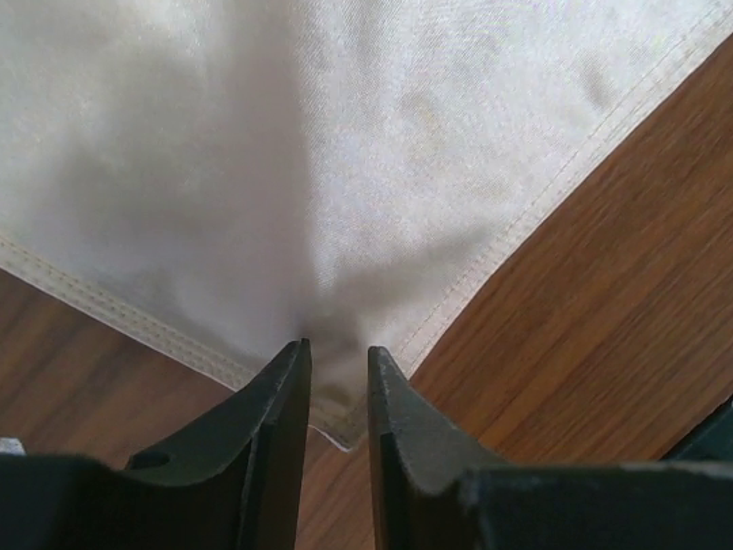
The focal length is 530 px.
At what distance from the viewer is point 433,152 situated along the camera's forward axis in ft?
0.462

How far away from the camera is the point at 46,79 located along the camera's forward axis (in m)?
0.111

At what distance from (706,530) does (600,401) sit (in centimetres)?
18.6

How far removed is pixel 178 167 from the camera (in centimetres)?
12.6

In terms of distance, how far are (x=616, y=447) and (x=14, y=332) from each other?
21.7 cm

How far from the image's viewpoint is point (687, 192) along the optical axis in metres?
0.167

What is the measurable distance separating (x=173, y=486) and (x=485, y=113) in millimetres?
120

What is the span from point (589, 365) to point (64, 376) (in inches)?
6.68

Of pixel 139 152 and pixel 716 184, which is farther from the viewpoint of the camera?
pixel 716 184

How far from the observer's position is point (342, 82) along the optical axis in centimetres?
12.6

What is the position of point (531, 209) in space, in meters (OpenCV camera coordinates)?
(0.049, -0.019, 0.155)

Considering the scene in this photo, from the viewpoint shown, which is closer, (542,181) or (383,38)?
(383,38)

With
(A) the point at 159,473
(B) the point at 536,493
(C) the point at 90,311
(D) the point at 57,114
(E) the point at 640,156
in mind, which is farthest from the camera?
(E) the point at 640,156

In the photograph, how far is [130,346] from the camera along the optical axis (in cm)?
14.3

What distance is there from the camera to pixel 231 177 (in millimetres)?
131

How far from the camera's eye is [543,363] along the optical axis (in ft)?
0.604

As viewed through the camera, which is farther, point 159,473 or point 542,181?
point 542,181

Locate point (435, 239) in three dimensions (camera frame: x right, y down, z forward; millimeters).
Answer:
(20, -10, 151)

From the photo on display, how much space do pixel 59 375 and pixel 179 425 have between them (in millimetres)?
36

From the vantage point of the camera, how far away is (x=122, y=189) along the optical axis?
0.125m

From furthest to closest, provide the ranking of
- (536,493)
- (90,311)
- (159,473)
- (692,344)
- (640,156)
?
(692,344) > (640,156) > (90,311) > (159,473) > (536,493)

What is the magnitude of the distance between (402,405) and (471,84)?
3.33 inches

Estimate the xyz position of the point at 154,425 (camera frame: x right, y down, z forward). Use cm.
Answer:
(-6.3, 4.4, 15.6)
